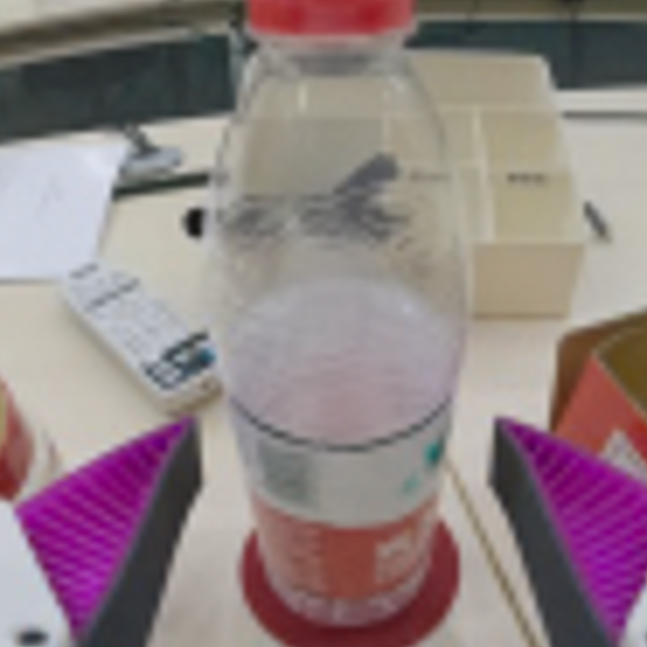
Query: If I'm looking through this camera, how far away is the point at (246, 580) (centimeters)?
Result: 23.4 cm
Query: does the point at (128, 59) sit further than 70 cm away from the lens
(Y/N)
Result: Y
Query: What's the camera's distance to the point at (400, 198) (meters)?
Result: 0.107 m
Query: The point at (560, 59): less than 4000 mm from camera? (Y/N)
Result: Y
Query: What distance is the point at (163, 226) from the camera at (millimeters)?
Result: 457 mm
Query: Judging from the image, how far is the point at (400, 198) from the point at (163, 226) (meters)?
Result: 0.380 m
